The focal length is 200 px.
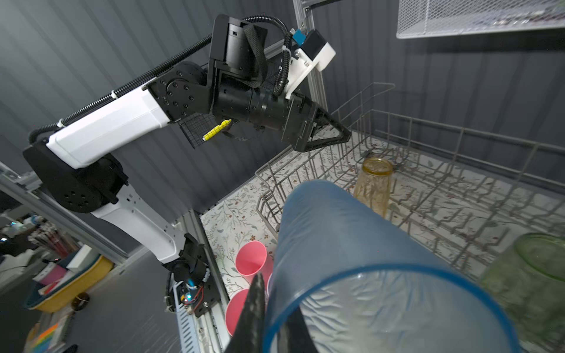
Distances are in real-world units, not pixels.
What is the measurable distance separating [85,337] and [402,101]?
1.15 metres

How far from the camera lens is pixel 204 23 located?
607 millimetres

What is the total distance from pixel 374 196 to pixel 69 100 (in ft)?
2.61

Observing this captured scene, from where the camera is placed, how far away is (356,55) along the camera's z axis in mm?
680

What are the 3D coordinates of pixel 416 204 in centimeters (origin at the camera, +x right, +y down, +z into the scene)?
(37.7, 7.7, 52.0)

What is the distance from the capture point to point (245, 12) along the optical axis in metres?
0.66

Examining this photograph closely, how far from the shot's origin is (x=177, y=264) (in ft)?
1.58

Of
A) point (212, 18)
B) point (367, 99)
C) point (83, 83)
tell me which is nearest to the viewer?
point (83, 83)

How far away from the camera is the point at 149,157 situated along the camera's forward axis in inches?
26.78

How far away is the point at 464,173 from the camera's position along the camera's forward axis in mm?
538

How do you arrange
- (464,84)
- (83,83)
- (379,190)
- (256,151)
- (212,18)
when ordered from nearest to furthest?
(379,190), (464,84), (83,83), (212,18), (256,151)

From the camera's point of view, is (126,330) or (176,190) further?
(176,190)

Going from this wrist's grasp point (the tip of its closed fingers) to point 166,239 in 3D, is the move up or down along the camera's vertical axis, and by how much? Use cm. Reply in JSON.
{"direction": "down", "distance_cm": 9.0}

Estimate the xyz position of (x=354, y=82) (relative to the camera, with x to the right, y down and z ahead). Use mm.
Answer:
(304, -320, 746)

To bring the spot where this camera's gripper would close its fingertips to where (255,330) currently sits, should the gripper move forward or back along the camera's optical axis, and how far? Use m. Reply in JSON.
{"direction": "back", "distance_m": 0.033}

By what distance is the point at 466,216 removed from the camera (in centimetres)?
46.0

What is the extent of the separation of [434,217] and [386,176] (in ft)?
0.66

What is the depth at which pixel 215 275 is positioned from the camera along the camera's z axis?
22.62 inches

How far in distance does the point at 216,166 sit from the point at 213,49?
60.4cm

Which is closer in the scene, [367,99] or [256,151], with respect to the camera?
[367,99]

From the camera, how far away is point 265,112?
0.942 feet

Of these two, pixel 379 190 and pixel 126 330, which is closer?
pixel 379 190

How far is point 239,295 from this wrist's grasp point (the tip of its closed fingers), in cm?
37.6

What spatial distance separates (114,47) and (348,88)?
764mm

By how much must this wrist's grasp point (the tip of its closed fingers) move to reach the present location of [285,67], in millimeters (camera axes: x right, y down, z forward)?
(16, -188, 179)

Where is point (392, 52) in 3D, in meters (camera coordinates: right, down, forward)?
(0.349, -0.331, 0.578)

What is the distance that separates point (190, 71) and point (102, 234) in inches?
27.92
